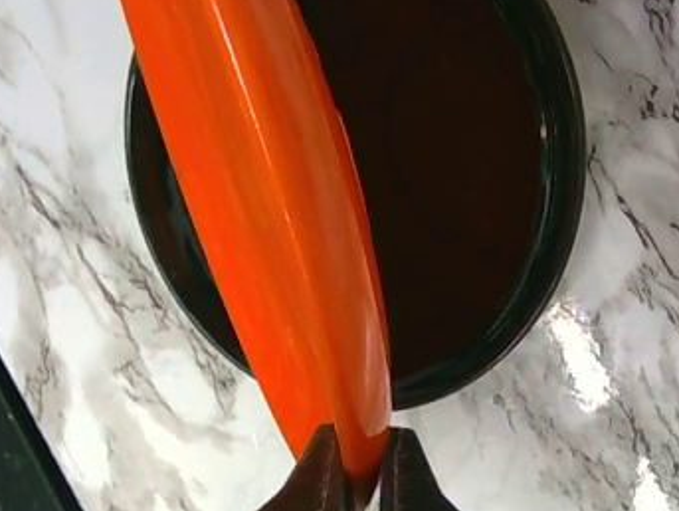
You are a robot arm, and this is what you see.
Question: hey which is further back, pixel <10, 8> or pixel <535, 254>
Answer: Pixel <10, 8>.

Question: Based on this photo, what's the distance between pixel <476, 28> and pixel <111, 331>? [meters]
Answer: Around 0.193 m.

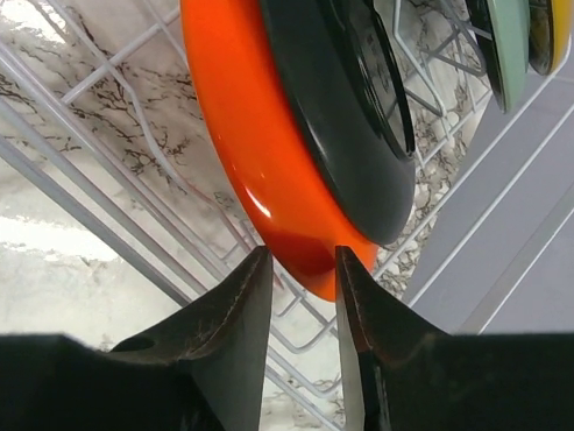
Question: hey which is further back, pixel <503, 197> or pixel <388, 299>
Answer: Pixel <503, 197>.

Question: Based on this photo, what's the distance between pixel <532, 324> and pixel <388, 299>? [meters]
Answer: Around 0.302 m.

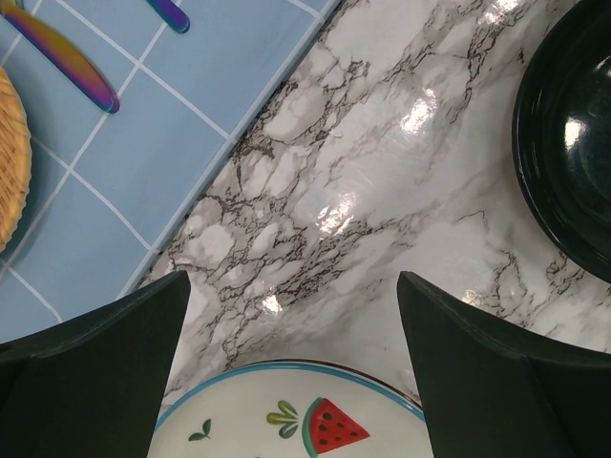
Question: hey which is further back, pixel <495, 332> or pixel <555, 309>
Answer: Pixel <555, 309>.

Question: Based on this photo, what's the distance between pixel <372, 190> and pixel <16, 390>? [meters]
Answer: Around 0.179 m.

